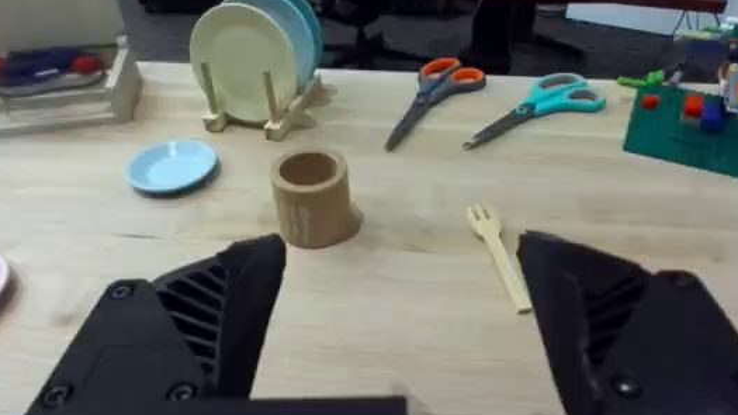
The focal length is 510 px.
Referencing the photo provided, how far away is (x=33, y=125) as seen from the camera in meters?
0.550

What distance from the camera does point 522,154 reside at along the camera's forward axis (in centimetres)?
50.1

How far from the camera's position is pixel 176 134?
54.6cm

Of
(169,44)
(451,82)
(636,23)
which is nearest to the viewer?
(451,82)

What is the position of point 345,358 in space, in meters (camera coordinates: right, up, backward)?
(-0.015, -0.097, -0.333)

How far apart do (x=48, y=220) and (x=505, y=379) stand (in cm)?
38.9

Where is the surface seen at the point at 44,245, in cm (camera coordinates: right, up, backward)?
(-25.7, -3.0, -42.3)

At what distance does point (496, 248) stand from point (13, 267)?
37.0 centimetres

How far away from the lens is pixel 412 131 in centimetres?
53.6

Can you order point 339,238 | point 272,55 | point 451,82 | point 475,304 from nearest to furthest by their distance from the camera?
point 475,304 < point 339,238 < point 272,55 < point 451,82

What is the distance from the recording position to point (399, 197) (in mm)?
455

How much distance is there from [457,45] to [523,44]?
0.345 meters

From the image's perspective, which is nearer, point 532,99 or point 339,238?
point 339,238

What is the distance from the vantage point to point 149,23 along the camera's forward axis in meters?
3.123

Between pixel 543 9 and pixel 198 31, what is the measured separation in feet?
9.275

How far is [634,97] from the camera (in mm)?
579

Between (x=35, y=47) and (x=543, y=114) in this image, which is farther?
(x=35, y=47)

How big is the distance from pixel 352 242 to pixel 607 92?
38.3cm

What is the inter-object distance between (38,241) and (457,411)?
0.354 metres

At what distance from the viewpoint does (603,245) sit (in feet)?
1.315

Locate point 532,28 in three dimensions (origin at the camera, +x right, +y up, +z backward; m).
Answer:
(0.847, 0.929, -2.624)

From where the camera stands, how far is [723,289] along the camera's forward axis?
14.27 inches

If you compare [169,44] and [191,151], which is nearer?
[191,151]
